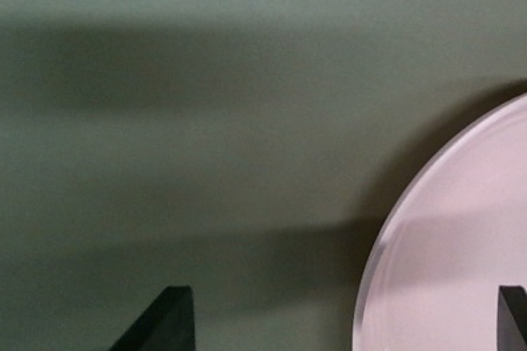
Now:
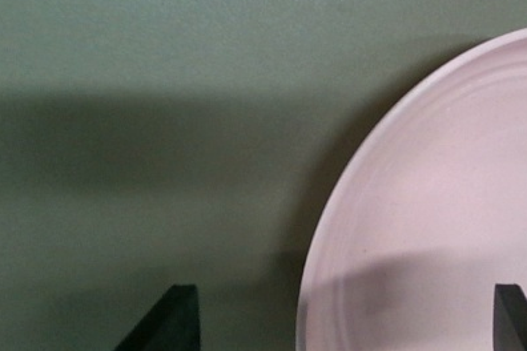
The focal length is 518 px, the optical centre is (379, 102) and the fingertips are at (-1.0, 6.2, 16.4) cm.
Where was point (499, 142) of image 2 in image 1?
[525, 169]
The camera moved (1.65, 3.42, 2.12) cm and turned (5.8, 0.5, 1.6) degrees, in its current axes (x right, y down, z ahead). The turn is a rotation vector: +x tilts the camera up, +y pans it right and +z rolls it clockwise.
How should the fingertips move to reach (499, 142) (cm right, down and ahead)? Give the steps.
In image 1: (525, 169)
Lens distortion: small
Without the rotation = (525, 169) rotated by (-5.8, -0.5, -1.6) degrees = (525, 219)
Shift in y = 219 - 142 = 77 px
Pixels from centre = 219 - 102 = 117 px
Depth = (focal length * move down - pixels from centre * move ahead) / shift = (518 * 3.42 - 117 * 2.12) / 77 = (1771.56 - 248.04) / 77 = 1523.52 / 77 = 19.8 cm
Right of the camera = (x - centre x) * depth / focal length = (499 - 379) * 19.8 / 518 = 4.6 cm
Down from the camera = (y - centre y) * depth / focal length = (142 - 102) * 19.8 / 518 = 1.5 cm
Offset = (right, down, depth) - fingertips = (4.6, 1.5, 19.8) - (-1.0, 6.2, 16.4) = (5.6, -4.7, 3.4) cm
If I closed now, would that point be between the fingertips? no
